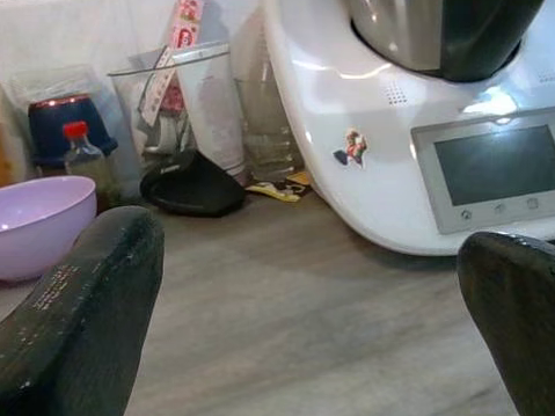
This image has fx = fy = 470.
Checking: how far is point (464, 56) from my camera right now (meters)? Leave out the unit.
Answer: 0.348
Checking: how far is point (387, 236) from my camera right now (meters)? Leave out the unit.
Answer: 0.328
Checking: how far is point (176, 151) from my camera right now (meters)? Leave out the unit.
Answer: 0.537
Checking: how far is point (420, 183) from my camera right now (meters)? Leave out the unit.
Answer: 0.339
